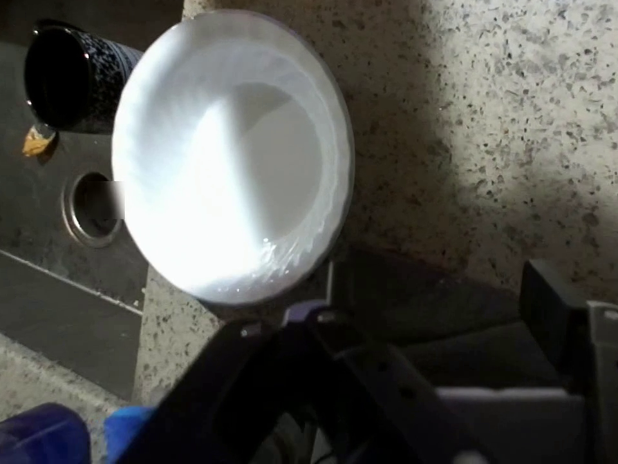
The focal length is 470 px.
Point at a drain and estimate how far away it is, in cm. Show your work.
Pixel: (89, 203)
Opposite edges: (81, 175), (99, 247)
Span in the image = sqrt((99 - 81)^2 + (247 - 175)^2) = 74 px
Actual span: about 9.8 cm
Depth = focal length * actual span / span in the image = 470 * 9.8 / 74 = 62.2 cm
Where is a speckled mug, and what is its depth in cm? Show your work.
Pixel: (80, 65)
Opposite edges: (55, 127), (90, 34)
Span in the image = sqrt((90 - 55)^2 + (127 - 34)^2) = 99 px
Actual span: about 8.4 cm
Depth = focal length * actual span / span in the image = 470 * 8.4 / 99 = 39.9 cm
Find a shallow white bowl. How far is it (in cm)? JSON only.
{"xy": [232, 149], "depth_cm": 33.2}
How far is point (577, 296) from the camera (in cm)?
13.6
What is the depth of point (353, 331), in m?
0.12
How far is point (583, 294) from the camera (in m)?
0.26
